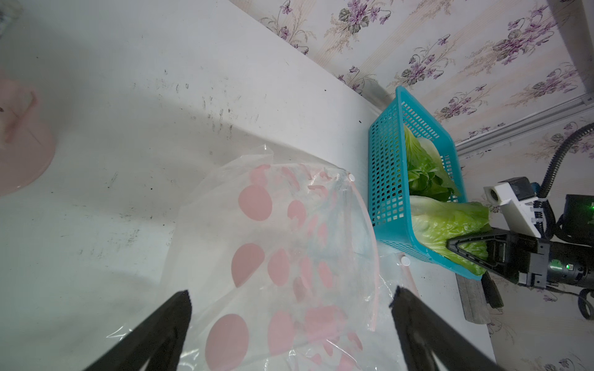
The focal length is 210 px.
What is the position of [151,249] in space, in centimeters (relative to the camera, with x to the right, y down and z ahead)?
(-15.3, 6.7, 22.4)

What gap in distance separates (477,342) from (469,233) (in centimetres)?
39.2

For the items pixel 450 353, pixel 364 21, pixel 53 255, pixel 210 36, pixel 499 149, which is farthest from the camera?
pixel 499 149

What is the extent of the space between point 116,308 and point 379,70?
2.165ft

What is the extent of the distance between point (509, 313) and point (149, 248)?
948mm

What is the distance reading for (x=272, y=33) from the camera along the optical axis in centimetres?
43.9

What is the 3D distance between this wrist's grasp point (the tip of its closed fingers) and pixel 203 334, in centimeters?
19.3

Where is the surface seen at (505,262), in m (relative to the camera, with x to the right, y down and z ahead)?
(0.334, 0.118, 0.326)

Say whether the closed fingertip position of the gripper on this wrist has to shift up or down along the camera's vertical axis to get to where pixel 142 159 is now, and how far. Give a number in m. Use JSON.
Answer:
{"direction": "up", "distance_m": 0.075}

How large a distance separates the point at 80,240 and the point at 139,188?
2.57 inches

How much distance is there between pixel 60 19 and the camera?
0.238 meters

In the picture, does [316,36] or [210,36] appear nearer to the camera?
[210,36]

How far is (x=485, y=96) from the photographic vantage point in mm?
616

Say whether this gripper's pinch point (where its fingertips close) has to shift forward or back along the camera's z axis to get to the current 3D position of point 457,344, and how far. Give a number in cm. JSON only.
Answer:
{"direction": "back", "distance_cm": 3.2}

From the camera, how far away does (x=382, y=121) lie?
50.1cm

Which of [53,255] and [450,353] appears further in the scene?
[53,255]

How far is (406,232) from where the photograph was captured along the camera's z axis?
13.51 inches

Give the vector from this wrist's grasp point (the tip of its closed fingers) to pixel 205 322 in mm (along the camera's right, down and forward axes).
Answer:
(-97, 94, 134)

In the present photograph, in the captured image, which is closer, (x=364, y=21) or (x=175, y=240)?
(x=175, y=240)

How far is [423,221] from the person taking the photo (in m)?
0.377

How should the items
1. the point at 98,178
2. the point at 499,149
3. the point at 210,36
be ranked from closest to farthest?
the point at 98,178 < the point at 210,36 < the point at 499,149

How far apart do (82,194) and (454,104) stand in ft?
2.848

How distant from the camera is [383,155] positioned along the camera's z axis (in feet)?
1.492

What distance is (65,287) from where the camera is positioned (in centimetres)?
18.3

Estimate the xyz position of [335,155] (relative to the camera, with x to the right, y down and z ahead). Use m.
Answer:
(0.089, -0.055, 0.441)

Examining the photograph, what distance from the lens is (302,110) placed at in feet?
1.387

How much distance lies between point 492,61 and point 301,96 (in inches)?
19.93
